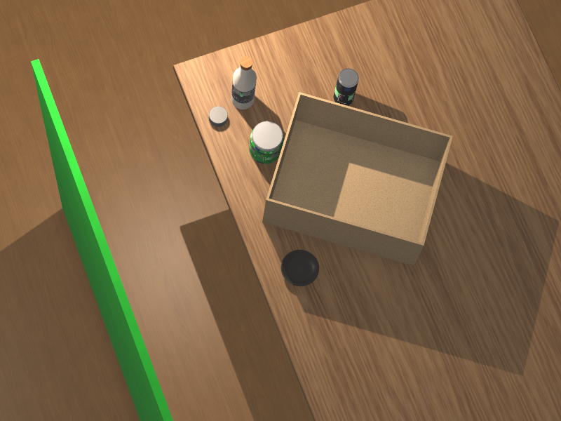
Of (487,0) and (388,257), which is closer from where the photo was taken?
(388,257)

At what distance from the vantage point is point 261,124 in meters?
3.909

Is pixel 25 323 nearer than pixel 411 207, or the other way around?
pixel 411 207

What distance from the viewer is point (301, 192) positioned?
395.7cm

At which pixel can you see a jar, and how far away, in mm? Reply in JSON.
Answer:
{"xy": [266, 142], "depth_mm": 3893}

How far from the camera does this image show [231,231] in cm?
477.4

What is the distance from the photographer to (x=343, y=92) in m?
3.959

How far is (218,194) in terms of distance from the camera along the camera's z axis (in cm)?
481.1

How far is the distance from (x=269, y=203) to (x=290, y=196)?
17.9 cm

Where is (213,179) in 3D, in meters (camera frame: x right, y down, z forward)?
(-0.209, -0.098, 4.827)

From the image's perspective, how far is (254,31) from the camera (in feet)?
16.410

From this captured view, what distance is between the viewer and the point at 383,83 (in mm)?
4074

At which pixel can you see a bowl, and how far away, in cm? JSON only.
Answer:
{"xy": [299, 268], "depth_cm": 389.0}

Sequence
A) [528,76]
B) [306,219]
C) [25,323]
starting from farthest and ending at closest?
[25,323] → [528,76] → [306,219]

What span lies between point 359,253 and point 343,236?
89mm

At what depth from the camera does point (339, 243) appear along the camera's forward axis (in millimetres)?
3916

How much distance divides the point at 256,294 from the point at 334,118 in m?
0.940

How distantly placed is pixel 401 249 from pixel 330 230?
18.2 cm

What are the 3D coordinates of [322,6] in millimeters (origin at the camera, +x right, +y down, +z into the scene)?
(139, -666, 5046)
